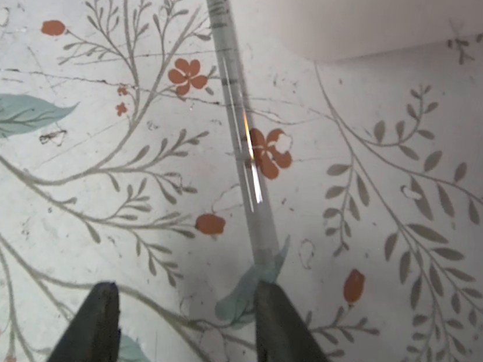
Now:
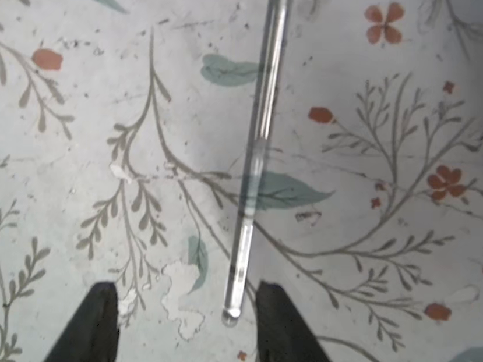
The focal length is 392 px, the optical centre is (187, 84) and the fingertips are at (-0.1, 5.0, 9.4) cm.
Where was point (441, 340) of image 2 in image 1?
[221, 260]
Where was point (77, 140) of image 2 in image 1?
out of view
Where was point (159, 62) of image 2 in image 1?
out of view
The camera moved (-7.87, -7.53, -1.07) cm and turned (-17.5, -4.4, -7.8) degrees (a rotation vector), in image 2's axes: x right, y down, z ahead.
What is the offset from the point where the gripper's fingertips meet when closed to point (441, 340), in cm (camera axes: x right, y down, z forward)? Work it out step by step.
In image 1: (221, 260)
Lens distortion: small
With the camera's turn undone = (221, 260) rotated by (17.5, 4.4, 7.8) degrees = (233, 136)
Shift in x = 233 - 441 = -208 px
Pixels from centre = 233 - 187 = 46 px
Depth = (focal length * move right - pixels from centre * move ahead) / shift = (392 * (-7.87) - 46 * (-1.07)) / (-208) = (-3085.04 - (-49.22)) / (-208) = -3035.82 / (-208) = 14.6 cm
Right of the camera: about 9.5 cm
Down from the camera: about 9.0 cm
Offset = (right, down, depth) - fingertips = (9.5, 9.0, 14.6) - (-0.1, 5.0, 9.4) = (9.6, 4.0, 5.2) cm
Would closing now pinch that exact spot? no
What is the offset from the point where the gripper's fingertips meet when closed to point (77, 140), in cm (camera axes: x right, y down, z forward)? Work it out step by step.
In image 1: out of view, so can't triangulate
Estimated depth: about 14.7 cm
Right of the camera = (x - centre x) * depth / focal length = (77 - 187) * 14.7 / 392 = -4.1 cm
Down from the camera = (y - centre y) * depth / focal length = (140 - 84) * 14.7 / 392 = 2.1 cm
Offset = (right, down, depth) - fingertips = (-4.1, 2.1, 14.7) - (-0.1, 5.0, 9.4) = (-4.0, -2.9, 5.3) cm
Would closing now pinch that exact spot? no
